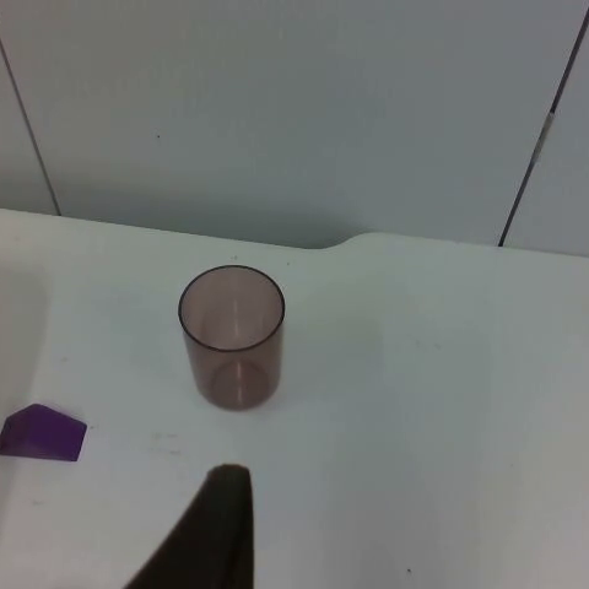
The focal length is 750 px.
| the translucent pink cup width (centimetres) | 6.2 |
